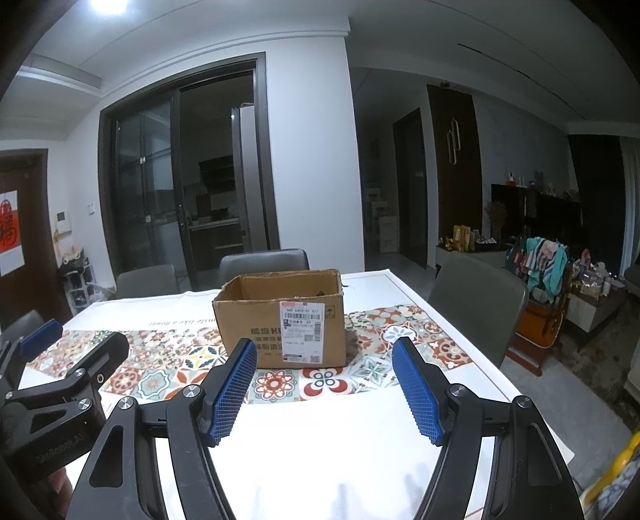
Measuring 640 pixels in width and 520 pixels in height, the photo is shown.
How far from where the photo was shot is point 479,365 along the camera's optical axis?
0.38 meters

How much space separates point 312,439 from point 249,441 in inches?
3.67

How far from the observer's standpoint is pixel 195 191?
3268 mm

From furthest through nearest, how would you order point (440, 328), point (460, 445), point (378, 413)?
point (440, 328) > point (378, 413) > point (460, 445)

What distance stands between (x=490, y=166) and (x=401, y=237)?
1.77m

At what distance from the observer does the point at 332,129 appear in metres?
1.45

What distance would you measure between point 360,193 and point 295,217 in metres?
0.48

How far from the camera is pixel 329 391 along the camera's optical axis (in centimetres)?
38.6

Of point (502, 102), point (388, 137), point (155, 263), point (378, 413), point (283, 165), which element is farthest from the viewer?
point (388, 137)

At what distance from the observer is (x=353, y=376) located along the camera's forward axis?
419 millimetres

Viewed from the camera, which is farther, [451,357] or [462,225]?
[462,225]

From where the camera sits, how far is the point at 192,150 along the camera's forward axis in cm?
304.0

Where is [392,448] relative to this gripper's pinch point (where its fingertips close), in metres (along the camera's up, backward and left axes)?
(-0.196, -0.134, -0.091)

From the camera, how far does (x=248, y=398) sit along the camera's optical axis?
0.37 m

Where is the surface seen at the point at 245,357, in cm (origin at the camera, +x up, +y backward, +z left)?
(-3.7, -10.4, 3.5)

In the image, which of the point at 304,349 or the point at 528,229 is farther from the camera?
the point at 528,229

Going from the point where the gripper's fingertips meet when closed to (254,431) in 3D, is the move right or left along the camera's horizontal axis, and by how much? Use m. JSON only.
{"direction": "left", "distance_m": 0.105}

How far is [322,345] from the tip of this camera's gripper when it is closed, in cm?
30.6

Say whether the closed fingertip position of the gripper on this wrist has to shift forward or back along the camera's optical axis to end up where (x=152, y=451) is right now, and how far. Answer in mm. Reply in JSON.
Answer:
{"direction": "back", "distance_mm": 70}

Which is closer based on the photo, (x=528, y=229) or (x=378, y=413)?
(x=378, y=413)

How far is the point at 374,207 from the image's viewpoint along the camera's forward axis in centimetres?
375.3

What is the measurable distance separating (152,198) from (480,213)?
3.39 metres

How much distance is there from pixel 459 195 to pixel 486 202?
45.4cm

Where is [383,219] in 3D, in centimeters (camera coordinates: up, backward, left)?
(85.0, -362.0, -91.0)

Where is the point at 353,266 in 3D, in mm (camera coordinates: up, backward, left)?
(65, -1781, -219)

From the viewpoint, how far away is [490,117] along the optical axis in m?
2.10

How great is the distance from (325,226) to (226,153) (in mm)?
2532
